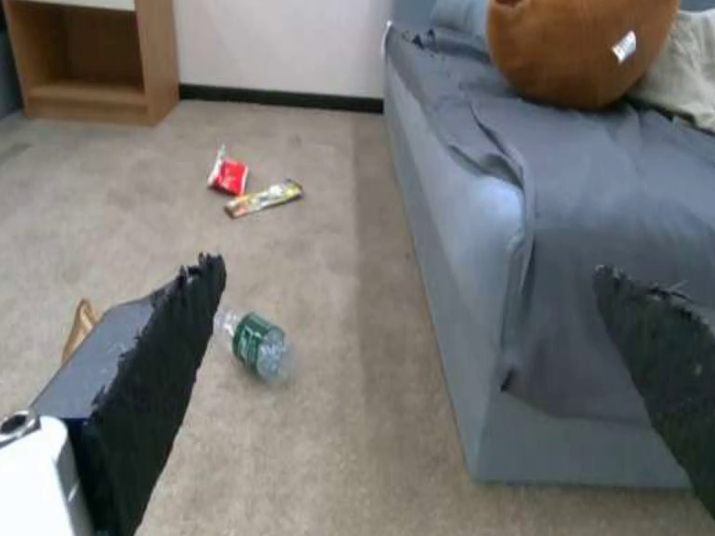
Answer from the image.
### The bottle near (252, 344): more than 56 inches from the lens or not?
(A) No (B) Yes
A

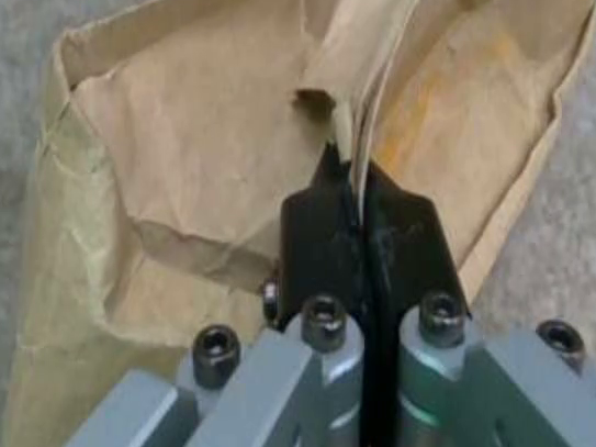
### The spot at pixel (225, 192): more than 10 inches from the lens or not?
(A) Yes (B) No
B

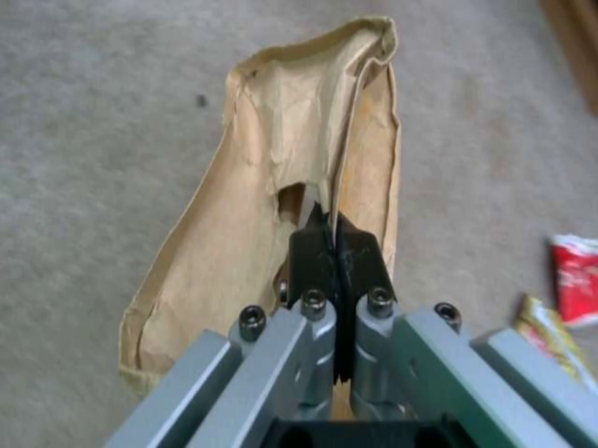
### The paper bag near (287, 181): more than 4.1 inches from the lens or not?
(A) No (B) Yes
B

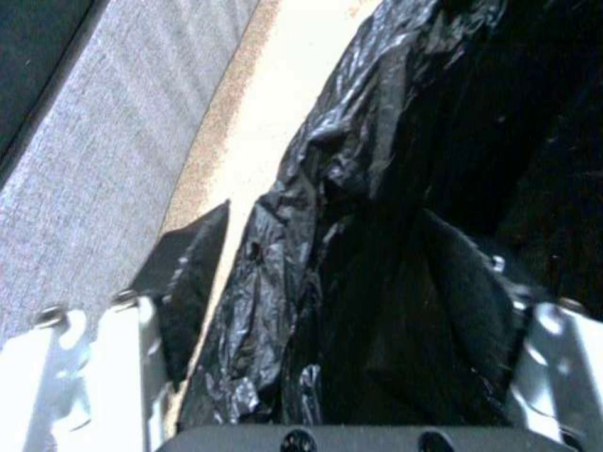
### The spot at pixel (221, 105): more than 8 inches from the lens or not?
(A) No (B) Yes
B

